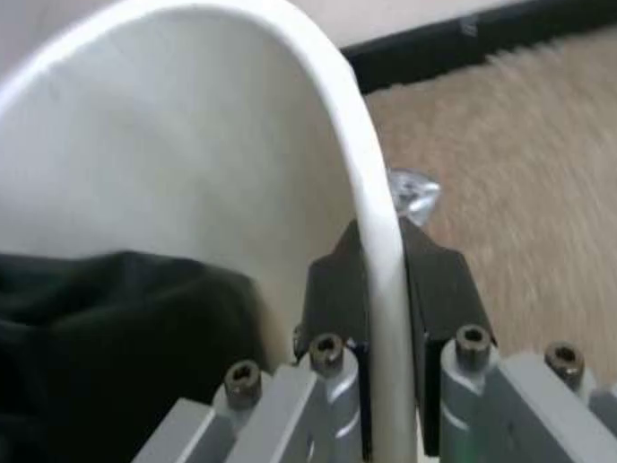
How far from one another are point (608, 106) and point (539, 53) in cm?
8.1

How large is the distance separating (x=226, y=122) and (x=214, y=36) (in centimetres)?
3.1

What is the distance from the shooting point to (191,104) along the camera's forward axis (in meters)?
0.200

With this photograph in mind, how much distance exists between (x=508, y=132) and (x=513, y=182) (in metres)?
0.043

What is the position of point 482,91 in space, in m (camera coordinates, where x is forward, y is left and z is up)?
(0.442, -0.183, 0.111)

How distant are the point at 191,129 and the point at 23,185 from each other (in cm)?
7.4

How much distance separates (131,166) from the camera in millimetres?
214

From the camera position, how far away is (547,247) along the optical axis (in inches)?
14.39

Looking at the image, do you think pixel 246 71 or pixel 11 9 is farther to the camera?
pixel 11 9

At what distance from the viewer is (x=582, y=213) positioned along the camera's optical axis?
1.182 ft

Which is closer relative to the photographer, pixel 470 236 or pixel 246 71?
pixel 246 71

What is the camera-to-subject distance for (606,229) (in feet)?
1.142

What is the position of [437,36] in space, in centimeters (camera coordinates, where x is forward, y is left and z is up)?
(45.7, -13.9, 15.9)

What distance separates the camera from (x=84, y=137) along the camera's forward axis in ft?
0.673

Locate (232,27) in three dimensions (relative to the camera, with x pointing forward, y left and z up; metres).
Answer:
(0.169, 0.029, 0.059)

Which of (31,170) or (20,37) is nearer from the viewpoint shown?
(31,170)

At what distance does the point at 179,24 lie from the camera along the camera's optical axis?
7.08 inches

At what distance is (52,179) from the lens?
0.207 meters

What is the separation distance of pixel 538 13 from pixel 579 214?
0.556 ft

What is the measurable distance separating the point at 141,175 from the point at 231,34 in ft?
0.254

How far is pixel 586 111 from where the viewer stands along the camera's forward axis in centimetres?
39.0
